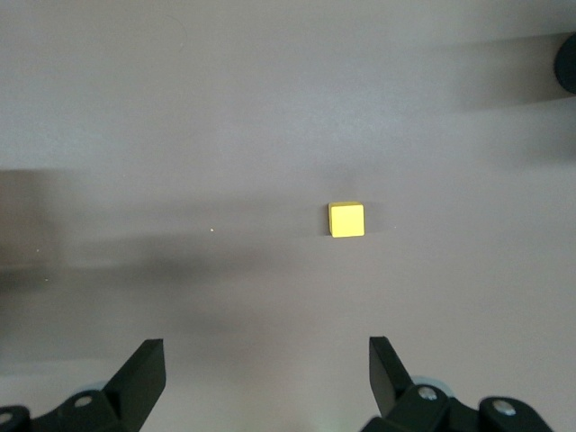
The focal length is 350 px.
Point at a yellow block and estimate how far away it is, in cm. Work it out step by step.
Location: (345, 215)
Edges: (345, 201), (347, 236)
Size in the image = √((347 − 345)² + (236 − 201)²) = 35 px
True size ≈ 5.4 cm
Depth = focal length × true size / size in the image = 350 × 5.4 / 35 = 54.0 cm
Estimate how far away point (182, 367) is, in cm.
64.6
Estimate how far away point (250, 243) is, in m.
0.600
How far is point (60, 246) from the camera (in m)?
0.607
